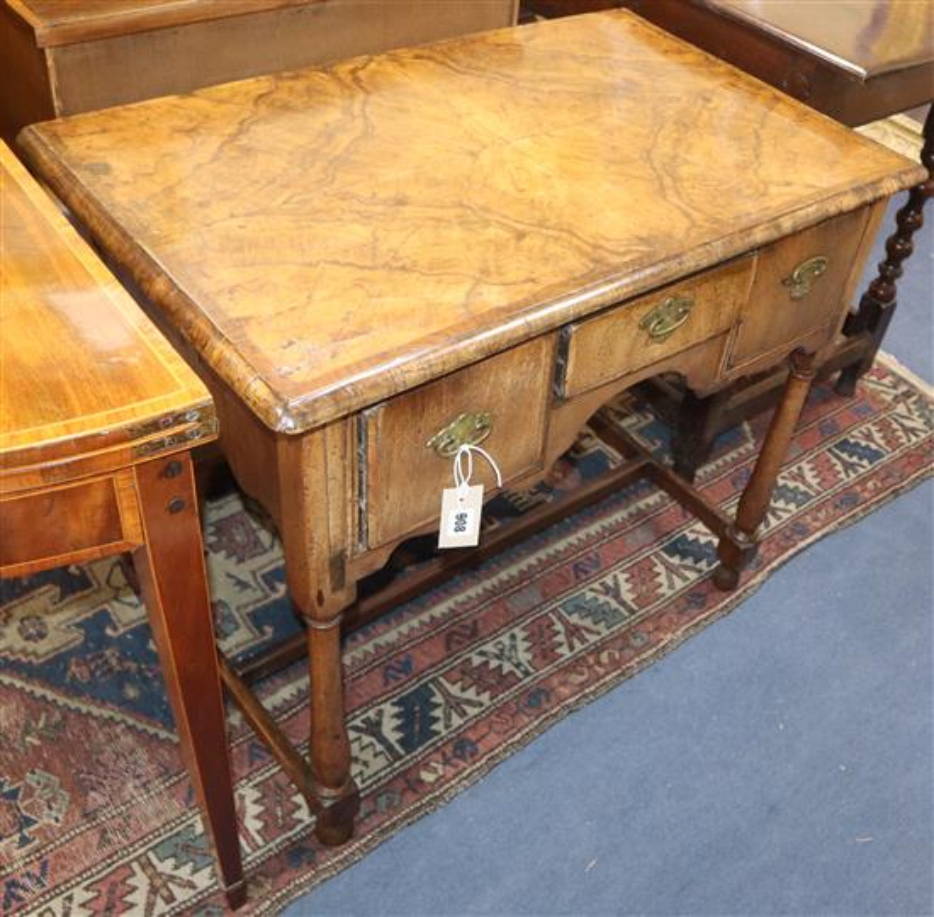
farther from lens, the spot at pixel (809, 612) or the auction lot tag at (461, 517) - the spot at pixel (809, 612)
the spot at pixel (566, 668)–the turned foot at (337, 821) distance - 44 cm
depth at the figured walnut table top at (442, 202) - 186 cm
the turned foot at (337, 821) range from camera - 207 cm
